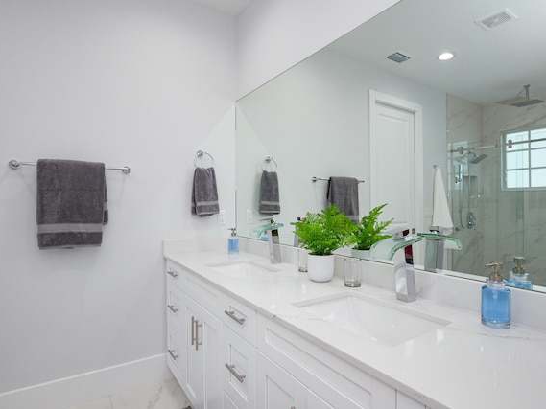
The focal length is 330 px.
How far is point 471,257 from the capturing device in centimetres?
106

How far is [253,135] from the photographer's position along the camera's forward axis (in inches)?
93.8

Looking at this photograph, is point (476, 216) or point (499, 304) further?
point (476, 216)

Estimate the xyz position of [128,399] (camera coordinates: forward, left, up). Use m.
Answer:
(2.00, 0.87, -1.17)

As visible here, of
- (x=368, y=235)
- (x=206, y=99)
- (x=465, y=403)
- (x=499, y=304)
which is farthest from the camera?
(x=206, y=99)

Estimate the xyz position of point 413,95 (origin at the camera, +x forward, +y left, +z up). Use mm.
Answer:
(1297, -564, 440)

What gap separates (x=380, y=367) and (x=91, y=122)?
2.06 m

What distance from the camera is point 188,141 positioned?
2.32 metres

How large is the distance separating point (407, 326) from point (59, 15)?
94.5 inches

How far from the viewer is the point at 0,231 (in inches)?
70.9

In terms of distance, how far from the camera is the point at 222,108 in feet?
8.05

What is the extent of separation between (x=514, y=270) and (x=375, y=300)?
1.42 feet

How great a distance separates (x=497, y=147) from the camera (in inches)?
38.3

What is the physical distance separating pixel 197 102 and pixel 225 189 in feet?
2.12

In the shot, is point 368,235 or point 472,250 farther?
point 368,235

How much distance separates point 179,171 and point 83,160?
0.57m

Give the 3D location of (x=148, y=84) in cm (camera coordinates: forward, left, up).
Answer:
(219, 82, 79)

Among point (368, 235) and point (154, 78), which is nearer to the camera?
point (368, 235)

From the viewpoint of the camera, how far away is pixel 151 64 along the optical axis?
2.19m

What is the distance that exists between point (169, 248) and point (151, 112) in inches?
36.0

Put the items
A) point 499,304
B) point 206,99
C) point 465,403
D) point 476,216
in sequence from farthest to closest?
point 206,99 > point 476,216 > point 499,304 > point 465,403

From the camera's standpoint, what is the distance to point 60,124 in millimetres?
1932

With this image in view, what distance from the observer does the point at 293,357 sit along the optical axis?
3.03ft
